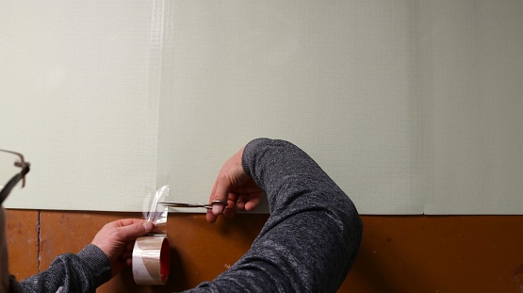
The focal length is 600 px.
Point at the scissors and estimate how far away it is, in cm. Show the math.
Location: (193, 204)
Endpoints: (159, 203), (226, 204)
Size in pixels = sqrt((226 - 159)**2 + (204 - 203)**2) = 67 px
Actual size ~ 12.5 cm
Depth = focal length * actual size / size in pixels = 600 * 12.5 / 67 = 111.9 cm
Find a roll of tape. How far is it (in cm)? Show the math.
Location: (151, 260)
Endpoints: (149, 284), (154, 236)
Size in pixels = sqrt((154 - 149)**2 + (284 - 236)**2) = 48 px
Actual size ~ 8.6 cm
Depth = focal length * actual size / size in pixels = 600 * 8.6 / 48 = 107.5 cm
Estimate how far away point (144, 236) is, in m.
1.114
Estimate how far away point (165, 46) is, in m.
1.163
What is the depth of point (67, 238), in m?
1.150
